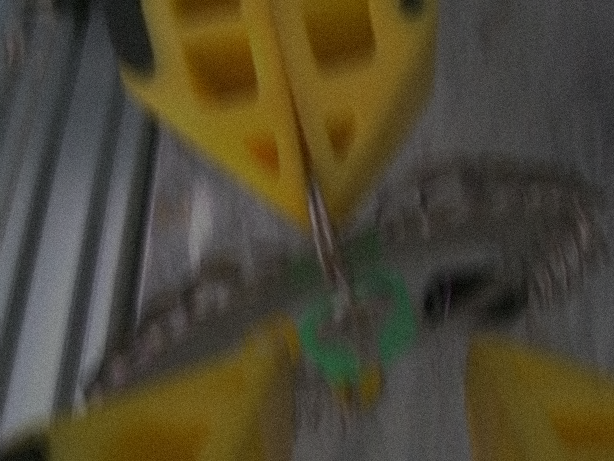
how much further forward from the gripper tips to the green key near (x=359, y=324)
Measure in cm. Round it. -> 2 cm
